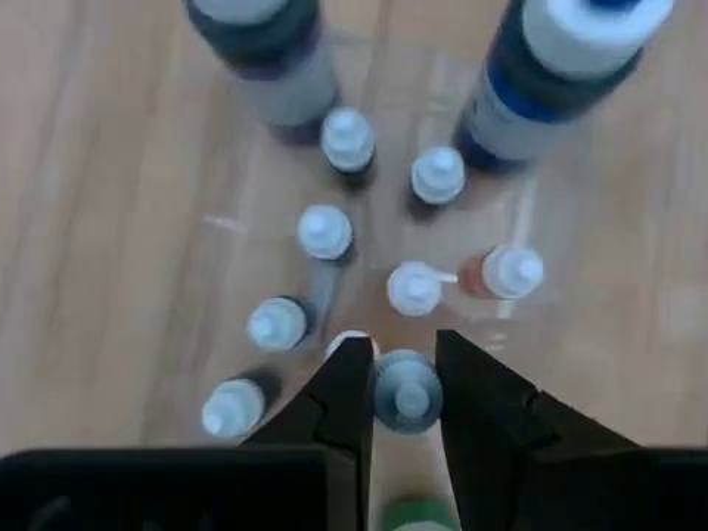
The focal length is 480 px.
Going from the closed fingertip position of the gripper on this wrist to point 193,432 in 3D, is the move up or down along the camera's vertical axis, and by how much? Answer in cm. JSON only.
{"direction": "down", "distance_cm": 4.5}

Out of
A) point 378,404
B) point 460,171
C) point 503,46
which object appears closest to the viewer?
point 378,404

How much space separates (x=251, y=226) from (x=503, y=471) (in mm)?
144

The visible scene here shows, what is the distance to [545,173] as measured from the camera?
0.186 meters

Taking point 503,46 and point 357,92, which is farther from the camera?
point 357,92

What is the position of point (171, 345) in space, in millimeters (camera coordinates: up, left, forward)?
(-31, 70, 184)

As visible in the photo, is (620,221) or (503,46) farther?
(620,221)

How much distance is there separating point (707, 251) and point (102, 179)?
0.237 meters

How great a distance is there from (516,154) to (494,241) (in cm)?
4.1

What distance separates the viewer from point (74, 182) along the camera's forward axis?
0.191m

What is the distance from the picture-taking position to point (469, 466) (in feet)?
0.253

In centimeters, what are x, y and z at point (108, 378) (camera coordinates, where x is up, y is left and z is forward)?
(-4.4, 9.5, 18.4)

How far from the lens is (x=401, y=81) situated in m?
0.193

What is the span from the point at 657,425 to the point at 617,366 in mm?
25

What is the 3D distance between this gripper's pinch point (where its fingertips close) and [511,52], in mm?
75

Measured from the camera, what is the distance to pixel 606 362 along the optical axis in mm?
176

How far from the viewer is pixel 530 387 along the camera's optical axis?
76 mm

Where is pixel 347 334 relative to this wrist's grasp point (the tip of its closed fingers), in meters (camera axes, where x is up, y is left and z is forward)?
(-0.007, 0.014, 0.071)

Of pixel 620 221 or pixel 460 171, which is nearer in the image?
pixel 460 171

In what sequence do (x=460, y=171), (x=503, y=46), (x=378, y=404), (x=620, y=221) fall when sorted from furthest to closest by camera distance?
(x=620, y=221)
(x=460, y=171)
(x=503, y=46)
(x=378, y=404)

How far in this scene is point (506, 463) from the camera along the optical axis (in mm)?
63

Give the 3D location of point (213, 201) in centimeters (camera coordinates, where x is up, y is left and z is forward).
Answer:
(2.6, 5.6, 19.0)

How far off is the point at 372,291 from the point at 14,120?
16.4cm

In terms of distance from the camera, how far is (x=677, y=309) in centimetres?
17.6

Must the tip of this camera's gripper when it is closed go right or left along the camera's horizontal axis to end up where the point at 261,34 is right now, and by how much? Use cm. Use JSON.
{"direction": "left", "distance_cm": 3.3}

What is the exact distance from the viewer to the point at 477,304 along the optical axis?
18.0cm

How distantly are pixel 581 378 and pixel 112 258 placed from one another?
0.186m
